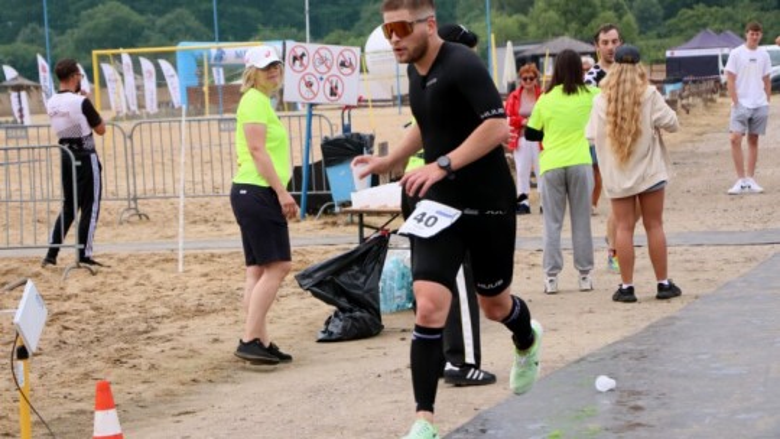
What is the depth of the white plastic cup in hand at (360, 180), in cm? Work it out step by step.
Edge pixels: (352, 162), (357, 191)
Actual size ~ 30.6 cm
Size in pixels = sqrt((357 - 352)**2 + (191 - 162)**2) = 29 px
Focal length ~ 1550 px
Distance = focal length * actual size / size in pixels = 1550 * 30.6 / 29 = 1635.5 cm
